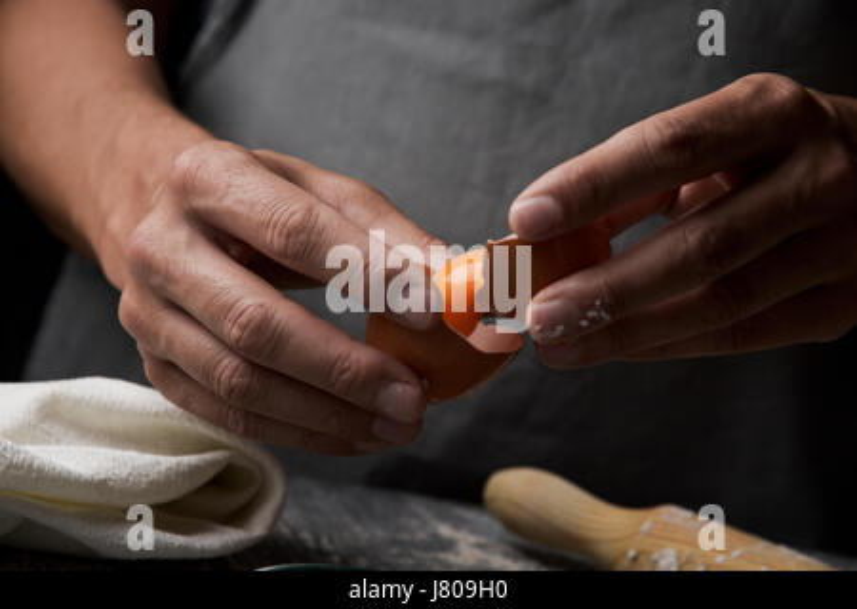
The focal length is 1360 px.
What's the camera depth reading for the broken egg in m? Just the number.
Answer: 0.474
Depth estimate for the wooden rolling pin, please. Answer in m. Just the number.
Answer: 0.562
Is point (665,516) more in the foreground than point (326,471)?
Answer: yes
How far is point (31,132) from where the picture was taken in m? Just the number.
Answer: 0.679
Compute the depth of point (320,48) in camera coordinates. Answer in m. Just the number.
Answer: 0.726
